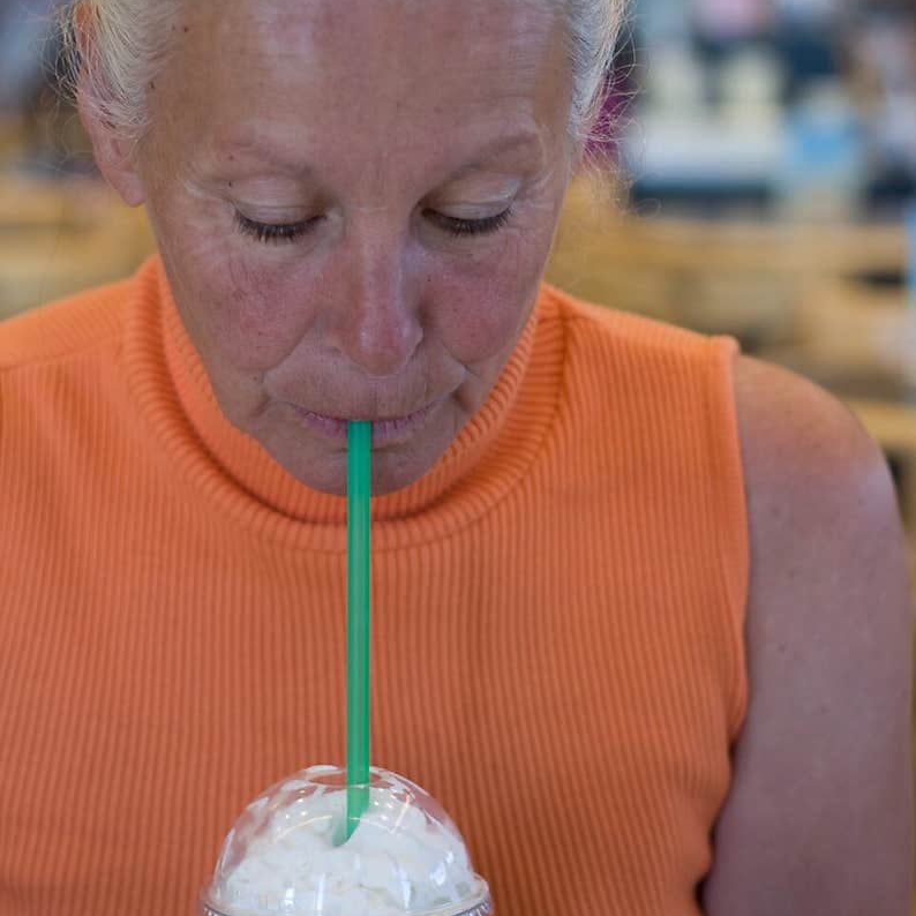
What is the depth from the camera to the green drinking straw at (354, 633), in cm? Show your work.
Opposite edges: (360, 422), (357, 828)
Actual size across the line of sight ~ 16.0 cm
Size in the image = sqrt((360 - 357)**2 + (828 - 422)**2) = 406 px
Focal length ~ 2030 px
Depth = focal length * actual size / size in the image = 2030 * 16.0 / 406 = 80.0 cm
